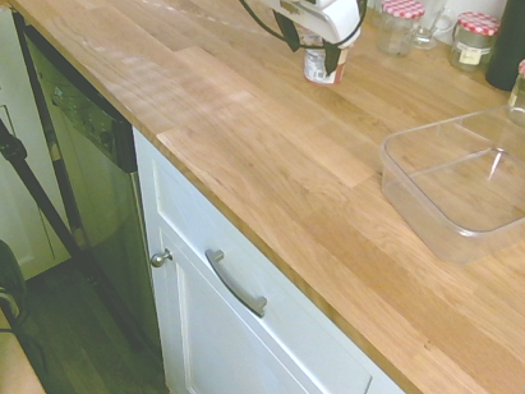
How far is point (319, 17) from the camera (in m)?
0.687
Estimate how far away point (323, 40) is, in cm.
73.7
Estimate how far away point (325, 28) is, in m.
0.696
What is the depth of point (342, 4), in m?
0.653
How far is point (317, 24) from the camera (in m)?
0.705
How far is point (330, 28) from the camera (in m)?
0.686
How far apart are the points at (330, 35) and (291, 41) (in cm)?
14.2
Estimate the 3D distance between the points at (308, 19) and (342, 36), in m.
0.068
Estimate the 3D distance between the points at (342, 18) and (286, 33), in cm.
17.6
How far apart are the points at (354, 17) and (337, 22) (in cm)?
3.0
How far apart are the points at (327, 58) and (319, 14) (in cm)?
9.4
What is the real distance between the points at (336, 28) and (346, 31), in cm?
1.7
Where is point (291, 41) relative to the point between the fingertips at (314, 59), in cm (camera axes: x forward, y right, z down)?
-0.1, -3.8, -2.9
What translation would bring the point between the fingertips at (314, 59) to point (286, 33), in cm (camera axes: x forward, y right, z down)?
-1.4, -4.6, -3.9
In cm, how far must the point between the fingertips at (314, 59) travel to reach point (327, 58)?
6.6
